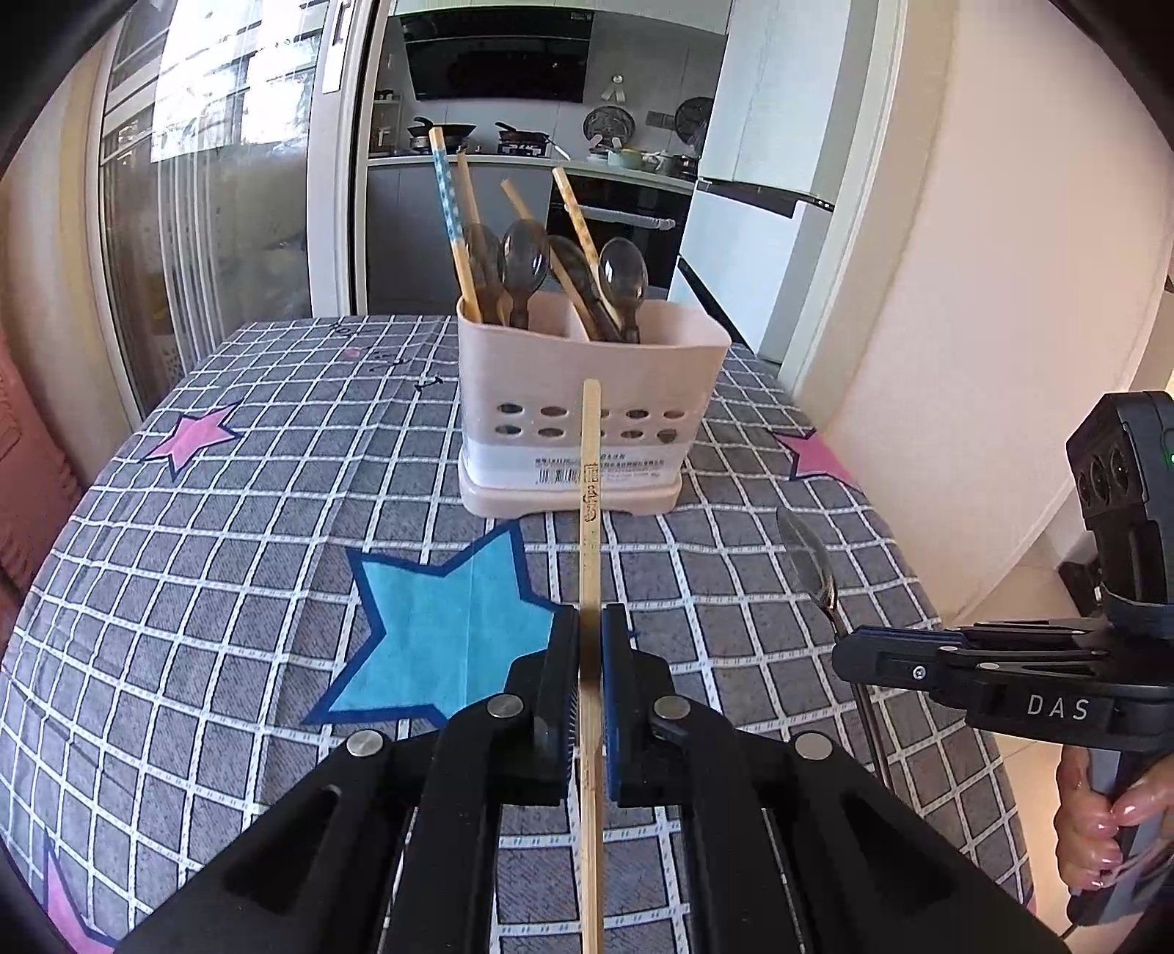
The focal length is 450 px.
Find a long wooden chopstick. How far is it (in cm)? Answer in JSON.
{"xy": [560, 173], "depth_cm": 24.5}
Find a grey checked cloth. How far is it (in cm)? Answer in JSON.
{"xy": [234, 607], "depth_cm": 20.1}
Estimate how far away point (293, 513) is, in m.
0.264
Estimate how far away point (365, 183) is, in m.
0.454
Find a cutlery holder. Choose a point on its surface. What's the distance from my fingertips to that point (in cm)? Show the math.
Where the fingertips would meet: pixel (591, 620), depth ≈ 13.1 cm
Cutlery holder: pixel (519, 379), depth ≈ 22.9 cm
Ahead = object depth − fingertip depth = 22.9 − 13.1 = 9.8 cm
Right of the fingertips ≈ -3.7 cm
Down from the fingertips ≈ -9.9 cm
Straight-line distance = √(ahead² + right² + down²) = √(9.8² + (-3.7)² + (-9.9)²) = 14.4 cm
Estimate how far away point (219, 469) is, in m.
0.277
